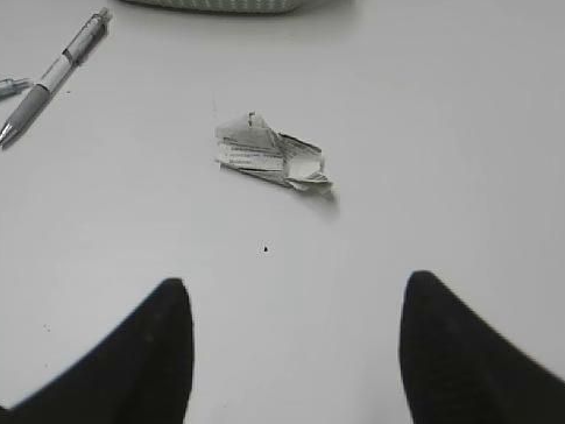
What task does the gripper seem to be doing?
It seems to be about to pick up a crumpled scrap of printed paper.
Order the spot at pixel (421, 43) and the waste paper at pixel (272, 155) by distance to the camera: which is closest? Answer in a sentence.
In the comparison between the spot at pixel (421, 43) and the waste paper at pixel (272, 155), the closer to the camera is the waste paper at pixel (272, 155).
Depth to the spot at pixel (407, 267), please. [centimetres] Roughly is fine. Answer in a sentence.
From where the picture was taken, the spot at pixel (407, 267) is about 36 cm away.
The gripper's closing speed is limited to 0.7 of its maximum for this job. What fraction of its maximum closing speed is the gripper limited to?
0.7 of its maximum
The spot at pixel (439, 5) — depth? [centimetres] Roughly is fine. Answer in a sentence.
The camera is separated from the spot at pixel (439, 5) by 48 cm.
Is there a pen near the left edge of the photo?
Yes, a grey and silver pen lies near the left edge.
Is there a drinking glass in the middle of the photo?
No, there isn't.
